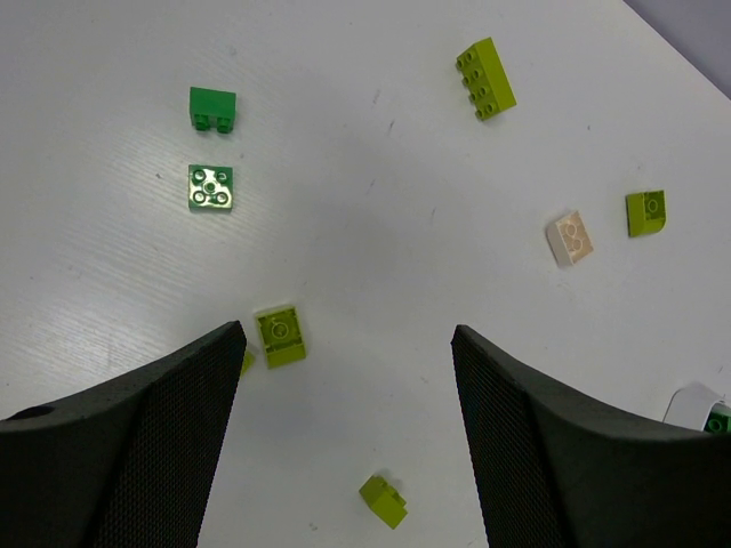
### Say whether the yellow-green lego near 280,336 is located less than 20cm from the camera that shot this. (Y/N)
N

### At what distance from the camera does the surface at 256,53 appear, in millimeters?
356mm.

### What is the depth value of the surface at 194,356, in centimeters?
It's about 11.0cm away.

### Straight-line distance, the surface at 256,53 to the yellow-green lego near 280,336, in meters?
0.228m or so.

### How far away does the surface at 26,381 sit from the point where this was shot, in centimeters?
It's roughly 31.5cm from the lens.

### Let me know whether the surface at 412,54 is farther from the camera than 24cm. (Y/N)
Y

